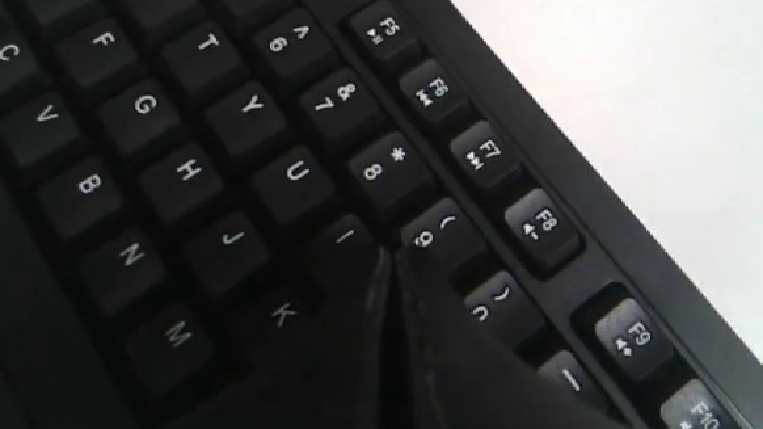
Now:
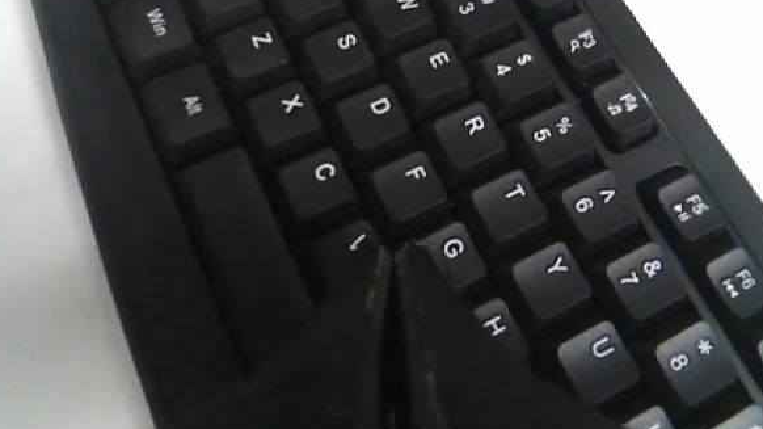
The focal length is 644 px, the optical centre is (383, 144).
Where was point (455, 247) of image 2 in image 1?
[147, 103]
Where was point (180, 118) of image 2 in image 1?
out of view
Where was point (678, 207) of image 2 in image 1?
[370, 31]
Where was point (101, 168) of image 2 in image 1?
out of view
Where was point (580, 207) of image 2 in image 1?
[273, 47]
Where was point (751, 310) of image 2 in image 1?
[442, 115]
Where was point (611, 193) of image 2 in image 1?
[305, 28]
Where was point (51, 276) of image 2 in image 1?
out of view
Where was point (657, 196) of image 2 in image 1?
[349, 23]
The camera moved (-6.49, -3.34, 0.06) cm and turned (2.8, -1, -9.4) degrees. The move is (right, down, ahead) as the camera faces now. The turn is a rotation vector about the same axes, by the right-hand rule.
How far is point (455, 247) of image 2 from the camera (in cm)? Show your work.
In image 1: (147, 103)
Lens distortion: small
Without the rotation = (147, 103) rotated by (-2.8, 1, 9.4) degrees = (168, 98)
Shift in x = 168 - 455 = -287 px
Pixels from centre = 168 - 383 = -215 px
Depth = (focal length * move right - pixels from centre * move ahead) / shift = (644 * (-6.49) - (-215) * 0.06) / (-287) = (-4179.56 - (-12.9)) / (-287) = -4166.66 / (-287) = 14.5 cm
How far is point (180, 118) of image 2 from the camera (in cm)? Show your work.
In image 1: out of view, so can't triangulate
Depth by eye ≈ 15.3 cm
